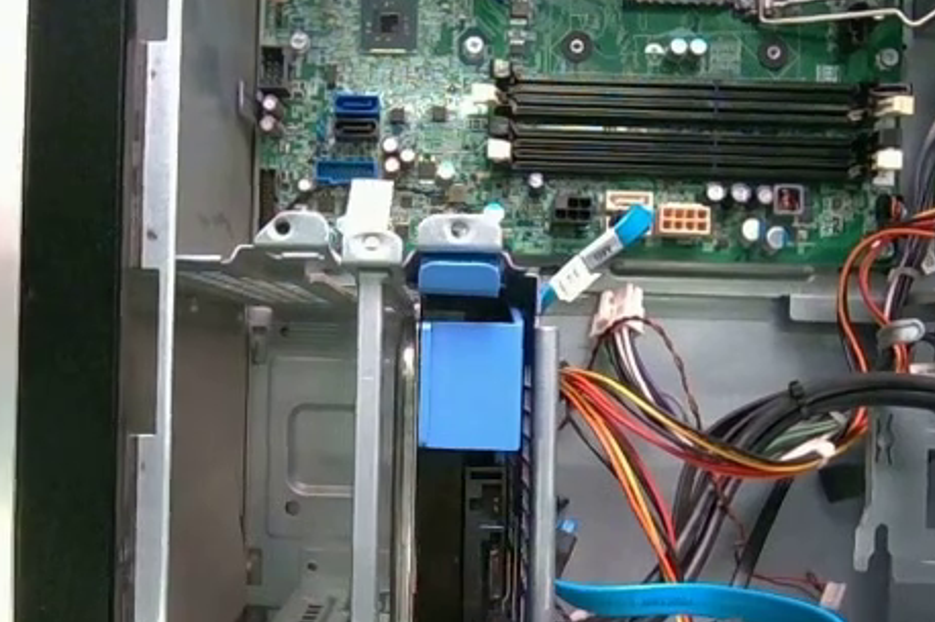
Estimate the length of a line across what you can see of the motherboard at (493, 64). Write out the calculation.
Physical size: about 24.0 cm
Edge pixels: (262, 64), (899, 64)
Size in pixels = 899 - 262 = 637 px
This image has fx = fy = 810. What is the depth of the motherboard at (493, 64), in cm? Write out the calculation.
Depth = focal length * physical size / size in pixels = 810 * 24.0 / 637 = 30.5 cm
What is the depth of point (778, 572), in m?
0.319
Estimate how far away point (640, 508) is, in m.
0.257
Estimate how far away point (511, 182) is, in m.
0.305
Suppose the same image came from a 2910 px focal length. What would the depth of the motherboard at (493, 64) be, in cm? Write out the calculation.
Depth = focal length * physical size / size in pixels = 2910 * 24.0 / 637 = 109.6 cm
